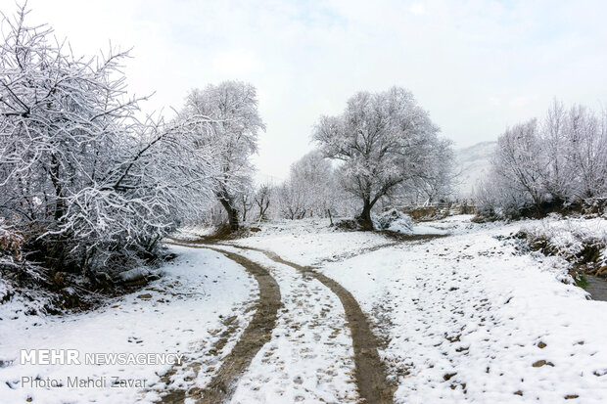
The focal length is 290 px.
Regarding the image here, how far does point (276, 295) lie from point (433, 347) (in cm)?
496

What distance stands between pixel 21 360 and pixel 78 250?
11.3 ft

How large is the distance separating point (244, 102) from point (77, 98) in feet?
67.1

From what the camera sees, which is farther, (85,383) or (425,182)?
(425,182)

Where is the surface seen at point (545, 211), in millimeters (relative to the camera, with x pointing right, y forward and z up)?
(20681, 24594, -836)

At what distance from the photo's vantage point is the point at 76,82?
696 centimetres

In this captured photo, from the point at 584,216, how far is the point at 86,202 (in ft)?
79.8

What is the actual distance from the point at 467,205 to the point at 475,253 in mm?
41434

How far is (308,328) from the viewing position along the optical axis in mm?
7141

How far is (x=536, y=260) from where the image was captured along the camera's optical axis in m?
9.25

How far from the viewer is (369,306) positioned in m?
8.78

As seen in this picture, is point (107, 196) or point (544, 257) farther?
point (544, 257)

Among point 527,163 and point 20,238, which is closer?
point 20,238

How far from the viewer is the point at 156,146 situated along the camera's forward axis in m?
7.82

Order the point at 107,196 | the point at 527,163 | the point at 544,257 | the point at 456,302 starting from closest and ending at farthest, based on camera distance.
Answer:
the point at 107,196 < the point at 456,302 < the point at 544,257 < the point at 527,163

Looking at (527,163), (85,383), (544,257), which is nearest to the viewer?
(85,383)

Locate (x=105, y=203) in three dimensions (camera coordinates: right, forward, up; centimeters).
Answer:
(-477, 693, -5)

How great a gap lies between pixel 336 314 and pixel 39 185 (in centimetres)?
834

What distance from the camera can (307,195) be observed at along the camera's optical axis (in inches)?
1684

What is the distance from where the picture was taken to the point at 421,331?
22.5 ft

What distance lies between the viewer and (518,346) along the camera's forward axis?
4.80 m

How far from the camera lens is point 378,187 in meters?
25.1

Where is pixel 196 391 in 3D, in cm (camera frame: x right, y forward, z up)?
(-173, 465, -307)
